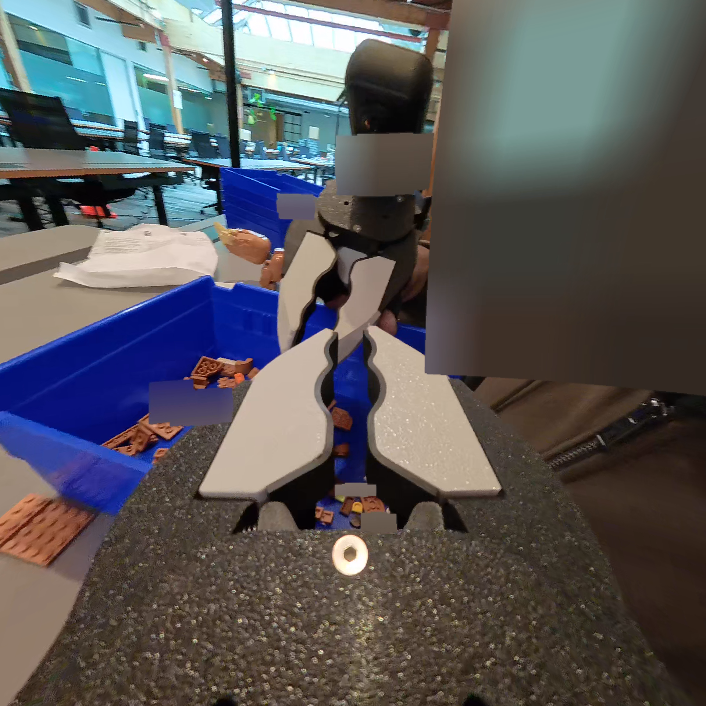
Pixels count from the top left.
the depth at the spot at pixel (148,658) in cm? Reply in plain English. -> Looking through the camera, the spot at pixel (148,658) is about 4.0 centimeters away.
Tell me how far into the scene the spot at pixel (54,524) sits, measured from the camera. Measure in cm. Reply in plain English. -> In this image, the depth of the spot at pixel (54,524) is roughly 19.6 centimeters.
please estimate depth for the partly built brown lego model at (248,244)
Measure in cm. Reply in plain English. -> The estimated depth of the partly built brown lego model at (248,244) from the camera is 51.1 centimeters.
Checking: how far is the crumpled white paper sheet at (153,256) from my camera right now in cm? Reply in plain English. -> The crumpled white paper sheet at (153,256) lies at roughly 52.9 centimeters from the camera.
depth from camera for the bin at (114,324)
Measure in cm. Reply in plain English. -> The distance between the camera and the bin at (114,324) comes out to 23.3 centimeters.
